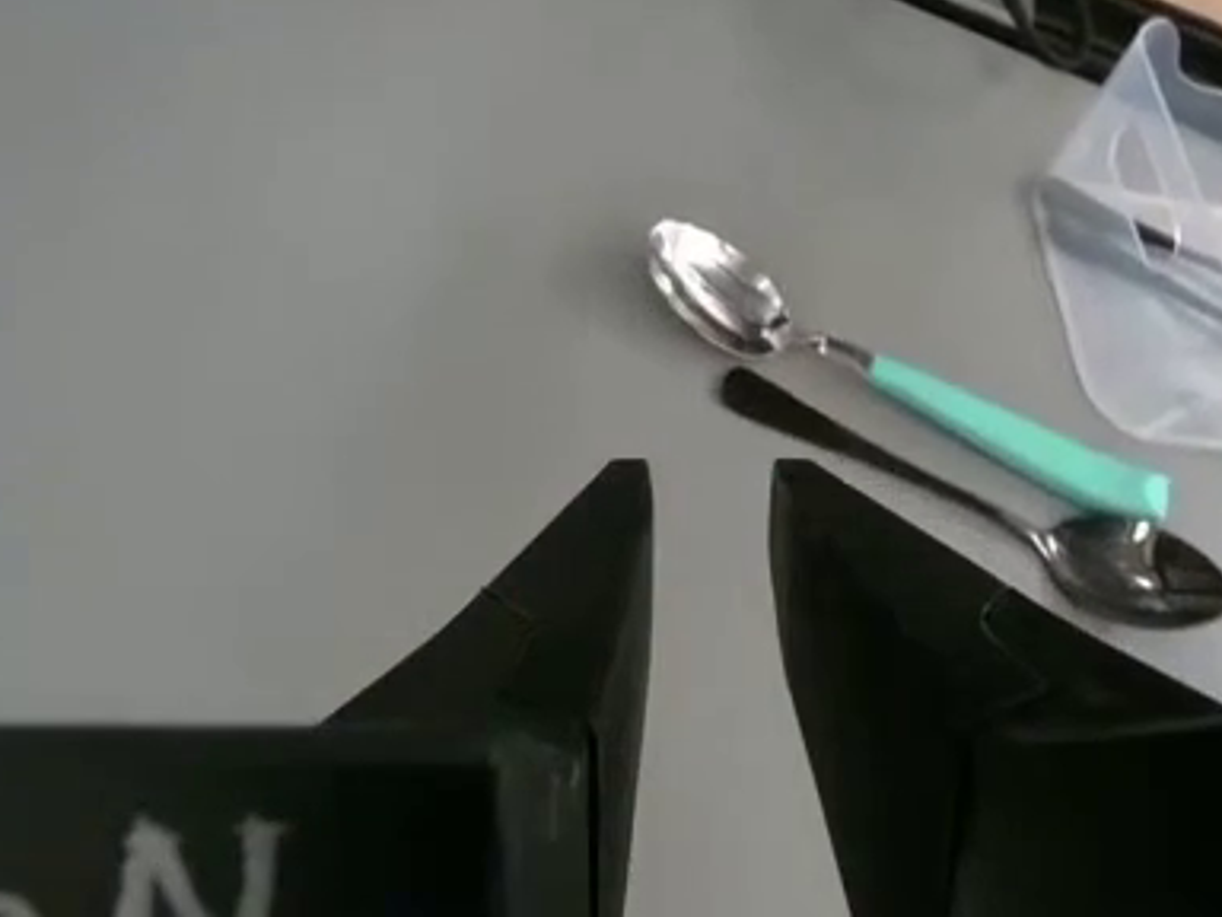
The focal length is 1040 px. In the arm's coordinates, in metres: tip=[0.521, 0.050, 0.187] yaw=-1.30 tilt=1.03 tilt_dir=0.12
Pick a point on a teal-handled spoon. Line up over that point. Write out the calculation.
Teal-handled spoon: pixel (895, 377)
Spot straight below the gripper: (491, 849)
Offset right in the image ~ 0.118 m
Offset up in the image ~ 0.146 m
Image right, in the arm's axes = (cos(yaw), sin(yaw)) = (cos(-1.30), sin(-1.30)) = (0.267, -0.964)
Image up, in the arm's axes = (-sin(yaw), cos(yaw)) = (0.964, 0.267)
Move = offset right * image right + offset up * image up = 0.118 * (0.267, -0.964) + 0.146 * (0.964, 0.267) = (0.172, -0.075) m
Target = tip + move = (0.521, 0.050) + (0.172, -0.075) = (0.693, -0.025) m
Length of the move = sqrt(0.172**2 + (-0.075)**2) = 0.188 m
Lined up before the move (within 0.02 m)? 0.188 >= 0.02, so no
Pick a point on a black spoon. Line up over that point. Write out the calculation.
Black spoon: pixel (991, 511)
Spot straight below the gripper: (491, 849)
Offset right in the image ~ 0.152 m
Offset up in the image ~ 0.107 m
Image right, in the arm's axes = (cos(yaw), sin(yaw)) = (cos(-1.30), sin(-1.30)) = (0.267, -0.964)
Image up, in the arm's axes = (-sin(yaw), cos(yaw)) = (0.964, 0.267)
Move = offset right * image right + offset up * image up = 0.152 * (0.267, -0.964) + 0.107 * (0.964, 0.267) = (0.144, -0.118) m
Target = tip + move = (0.521, 0.050) + (0.144, -0.118) = (0.665, -0.068) m
Length of the move = sqrt(0.144**2 + (-0.118)**2) = 0.186 m
Lined up before the move (within 0.02 m)? 0.186 >= 0.02, so no
